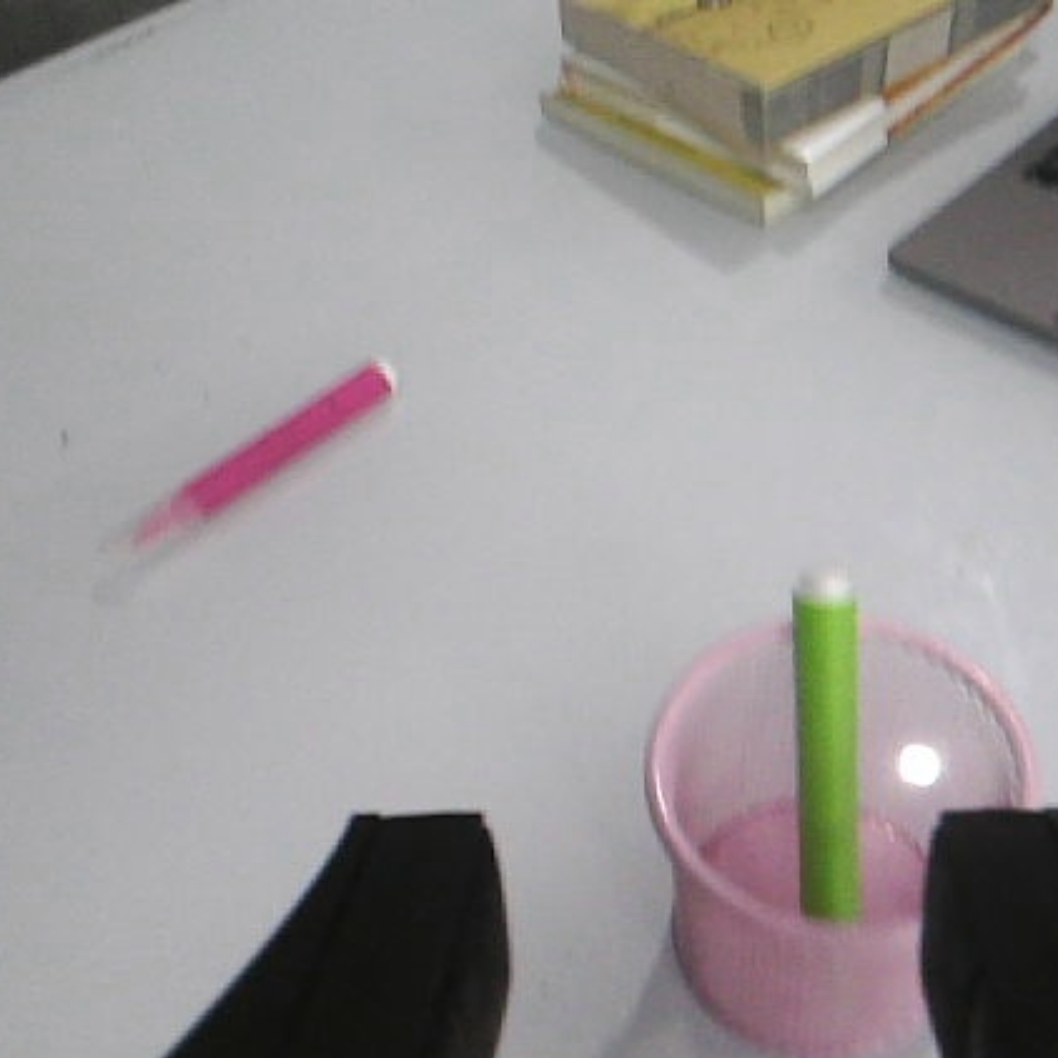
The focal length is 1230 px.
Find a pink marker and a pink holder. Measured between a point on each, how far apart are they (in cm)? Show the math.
Pink marker: pixel (344, 402), depth ≈ 48.6 cm
Pink holder: pixel (811, 989), depth ≈ 28.7 cm
Difference across the image ≈ 23.0 cm
Depth difference = 48.6 − 28.7 = 19.9 cm
Total distance = √(difference across the image² + depth difference²) = √(23.0² + 19.9²) = 30.4 cm
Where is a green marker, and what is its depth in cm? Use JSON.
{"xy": [823, 600], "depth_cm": 28.6}
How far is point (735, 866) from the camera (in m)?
0.37
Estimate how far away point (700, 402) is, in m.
0.50
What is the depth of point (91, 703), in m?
0.41
